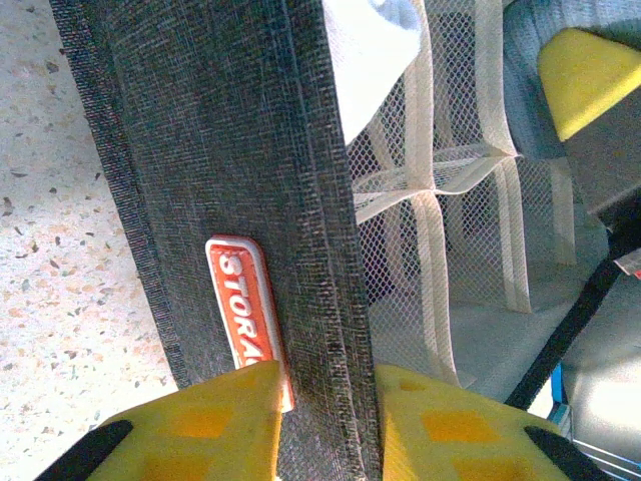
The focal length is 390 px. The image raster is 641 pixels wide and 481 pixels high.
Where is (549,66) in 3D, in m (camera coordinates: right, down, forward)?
(0.093, -0.071, 0.157)

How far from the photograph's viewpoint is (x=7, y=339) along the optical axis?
119mm

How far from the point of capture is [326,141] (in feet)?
0.232

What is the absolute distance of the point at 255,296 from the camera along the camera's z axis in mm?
93

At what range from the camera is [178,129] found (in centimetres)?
9.8

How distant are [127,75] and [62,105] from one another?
0.034m

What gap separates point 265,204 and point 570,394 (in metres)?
0.638

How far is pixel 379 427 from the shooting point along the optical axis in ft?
0.265

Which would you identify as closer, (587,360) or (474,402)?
(474,402)

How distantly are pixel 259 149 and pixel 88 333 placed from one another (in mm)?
100

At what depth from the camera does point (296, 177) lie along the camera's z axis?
7.6 centimetres

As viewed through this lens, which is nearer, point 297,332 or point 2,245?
point 297,332

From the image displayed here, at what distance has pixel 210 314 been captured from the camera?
0.114 meters

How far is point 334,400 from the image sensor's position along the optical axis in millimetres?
87

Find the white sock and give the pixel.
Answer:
(371,34)

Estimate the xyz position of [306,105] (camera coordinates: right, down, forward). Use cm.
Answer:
(-0.2, -2.4, 7.1)

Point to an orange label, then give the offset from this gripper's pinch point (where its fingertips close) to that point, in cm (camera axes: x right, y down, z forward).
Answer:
(242, 312), offset (-2.1, -1.6, 0.4)

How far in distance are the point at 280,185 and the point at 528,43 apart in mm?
145

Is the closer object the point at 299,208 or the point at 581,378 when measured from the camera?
the point at 299,208
